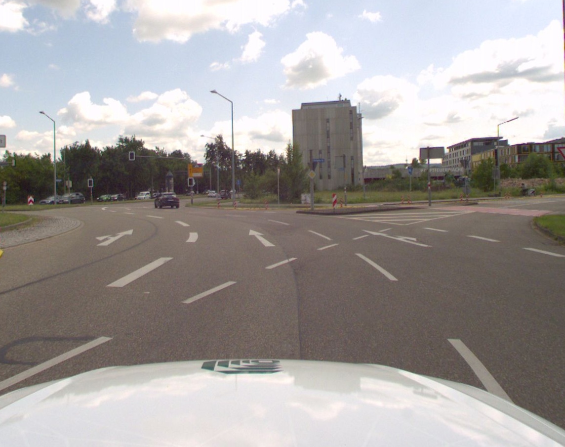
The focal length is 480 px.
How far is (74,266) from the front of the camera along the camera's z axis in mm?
8319

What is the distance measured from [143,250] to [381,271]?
5.25 meters

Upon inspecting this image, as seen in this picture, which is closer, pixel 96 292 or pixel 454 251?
pixel 96 292

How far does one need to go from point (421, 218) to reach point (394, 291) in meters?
16.5

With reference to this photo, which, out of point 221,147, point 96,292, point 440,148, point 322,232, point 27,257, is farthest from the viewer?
point 221,147

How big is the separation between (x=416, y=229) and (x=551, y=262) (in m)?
6.30

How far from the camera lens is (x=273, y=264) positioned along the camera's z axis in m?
8.96

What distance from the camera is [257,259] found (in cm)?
945

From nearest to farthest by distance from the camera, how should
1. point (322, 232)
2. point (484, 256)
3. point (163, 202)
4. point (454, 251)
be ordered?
1. point (484, 256)
2. point (454, 251)
3. point (322, 232)
4. point (163, 202)

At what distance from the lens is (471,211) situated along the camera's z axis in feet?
93.2

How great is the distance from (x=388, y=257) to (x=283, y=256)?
213 cm

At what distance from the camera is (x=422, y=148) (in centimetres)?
3556

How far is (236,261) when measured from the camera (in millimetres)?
9175

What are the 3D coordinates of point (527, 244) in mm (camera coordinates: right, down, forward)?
(6070, 449, 12914)

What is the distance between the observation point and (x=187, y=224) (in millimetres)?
18745

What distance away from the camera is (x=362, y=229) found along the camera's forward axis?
55.2ft

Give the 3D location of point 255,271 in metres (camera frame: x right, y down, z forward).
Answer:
(-0.52, 0.79, 8.28)

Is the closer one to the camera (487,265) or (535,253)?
(487,265)

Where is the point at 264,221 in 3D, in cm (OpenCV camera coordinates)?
(-88, -11, 2018)

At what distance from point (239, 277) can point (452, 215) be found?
62.8ft

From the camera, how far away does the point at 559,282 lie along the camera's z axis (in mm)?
7730

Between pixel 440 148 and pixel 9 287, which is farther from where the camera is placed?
pixel 440 148

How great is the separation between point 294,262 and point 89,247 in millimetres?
5096
